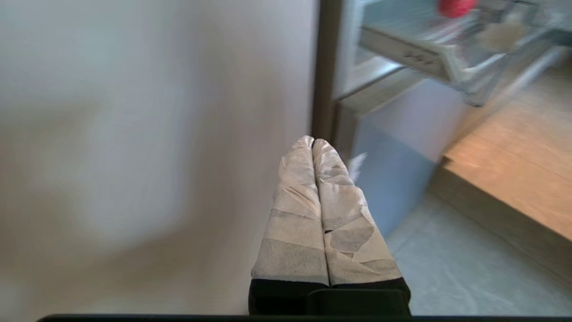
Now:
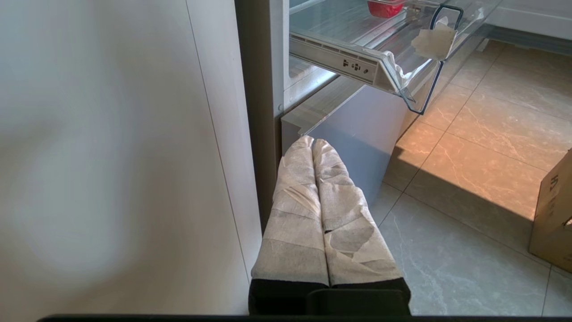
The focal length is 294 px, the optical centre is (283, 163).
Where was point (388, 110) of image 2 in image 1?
[443, 111]
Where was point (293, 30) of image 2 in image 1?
[363, 21]
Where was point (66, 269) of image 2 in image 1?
[155, 197]
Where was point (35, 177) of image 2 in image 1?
[152, 114]
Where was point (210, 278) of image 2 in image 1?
[254, 242]
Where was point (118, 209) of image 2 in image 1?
[199, 156]
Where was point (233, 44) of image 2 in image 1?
[311, 27]
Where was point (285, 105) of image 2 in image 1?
[346, 90]
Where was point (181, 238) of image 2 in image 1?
[239, 196]
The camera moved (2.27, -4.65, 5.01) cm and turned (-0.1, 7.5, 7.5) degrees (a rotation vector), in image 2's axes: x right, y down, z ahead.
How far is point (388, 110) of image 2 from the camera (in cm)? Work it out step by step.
Match in image 1: (443, 111)
Lens distortion: small
With the camera's turn undone = (443, 111) rotated by (0.1, -7.5, -7.5) degrees = (389, 97)
Shift in y = 97 - 110 = -13 px
Pixels from centre = 97 - 163 = -66 px
Depth = (focal length · move down - pixels from centre · move ahead) / shift = (294 · (-4.65) - (-66) · 5.01) / (-13) = (-1367.1 - (-330.66)) / (-13) = -1036.44 / (-13) = 79.7 cm
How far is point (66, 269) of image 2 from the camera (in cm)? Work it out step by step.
Match in image 1: (155, 197)
Lens distortion: small
With the camera's turn undone = (155, 197) rotated by (0.1, -7.5, -7.5) degrees = (112, 219)
Shift in y = 219 - 269 = -50 px
Pixels from centre = 219 - 163 = 56 px
Depth = (focal length · move down - pixels from centre · move ahead) / shift = (294 · (-4.65) - 56 · 5.01) / (-50) = (-1367.1 - 280.56) / (-50) = -1647.66 / (-50) = 33.0 cm
